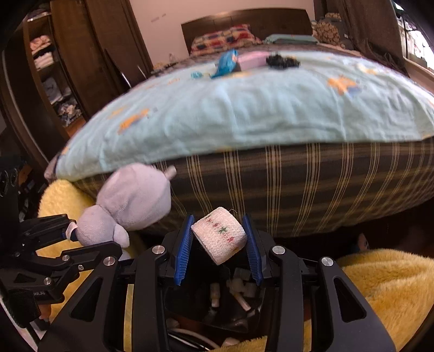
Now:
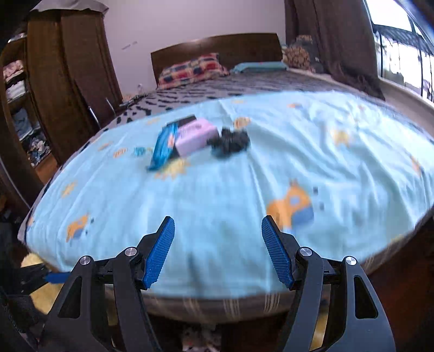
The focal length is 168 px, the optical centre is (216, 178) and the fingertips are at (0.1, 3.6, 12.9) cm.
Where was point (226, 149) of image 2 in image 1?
[284, 63]
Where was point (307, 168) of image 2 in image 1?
[349, 74]
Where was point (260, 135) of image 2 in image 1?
[307, 61]
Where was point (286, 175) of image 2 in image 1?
[335, 73]
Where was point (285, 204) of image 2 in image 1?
[340, 82]
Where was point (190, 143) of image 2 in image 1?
[250, 61]
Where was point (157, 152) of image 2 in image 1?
[222, 64]
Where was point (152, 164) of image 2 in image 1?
[218, 73]
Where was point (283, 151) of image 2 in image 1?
[329, 67]
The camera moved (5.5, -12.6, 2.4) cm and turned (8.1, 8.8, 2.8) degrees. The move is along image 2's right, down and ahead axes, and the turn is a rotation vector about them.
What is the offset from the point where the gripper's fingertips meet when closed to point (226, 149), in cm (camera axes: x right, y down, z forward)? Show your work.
Same point in image 1: (284, 63)
Lens distortion: too large to triangulate
Depth by eye ≈ 23.4 cm
Right of the camera = (x - centre x) * depth / focal length = (226 - 216) * 23.4 / 168 = 1.4 cm
Down from the camera = (y - centre y) * depth / focal length = (149 - 178) * 23.4 / 168 = -4.0 cm
From the fingertips = (right, down, depth) - fingertips = (1.4, -4.0, 23.4) - (0.1, 3.6, 12.9) = (1.3, -7.6, 10.5) cm
If I closed now, would that point be between the fingertips? no
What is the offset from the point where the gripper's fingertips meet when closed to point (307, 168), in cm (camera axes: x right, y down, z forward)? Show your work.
Same point in image 1: (349, 74)
Lens distortion: too large to triangulate
Depth by eye ≈ 17.1 cm
Right of the camera ≈ 10.4 cm
Down from the camera ≈ -1.1 cm
From the fingertips = (right, down, depth) - fingertips = (10.4, -1.1, 17.1) - (0.1, 3.6, 12.9) = (10.3, -4.7, 4.2) cm
If I closed now, would that point be between the fingertips? no
